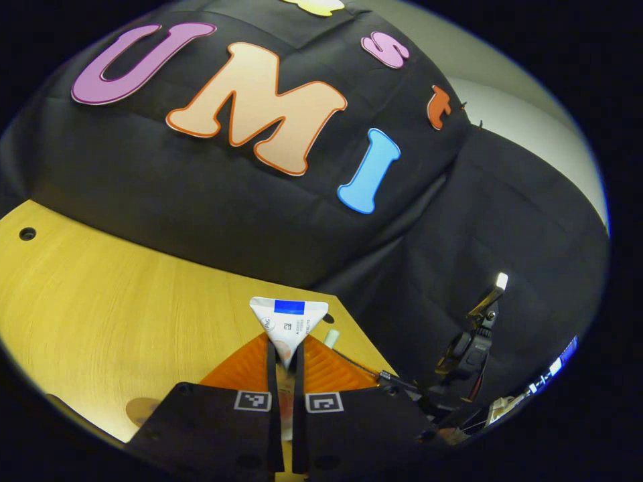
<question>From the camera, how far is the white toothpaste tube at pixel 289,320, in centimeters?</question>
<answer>12.1 centimeters</answer>
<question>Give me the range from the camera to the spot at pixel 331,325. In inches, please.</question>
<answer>22.4 inches</answer>
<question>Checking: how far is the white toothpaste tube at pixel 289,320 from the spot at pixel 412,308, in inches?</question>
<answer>29.7 inches</answer>
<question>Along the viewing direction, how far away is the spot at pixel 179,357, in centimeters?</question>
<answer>23.1 centimeters</answer>
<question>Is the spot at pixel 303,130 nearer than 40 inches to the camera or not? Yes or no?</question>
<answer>Yes</answer>
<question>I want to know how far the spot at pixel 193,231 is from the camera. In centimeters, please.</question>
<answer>43.6 centimeters</answer>
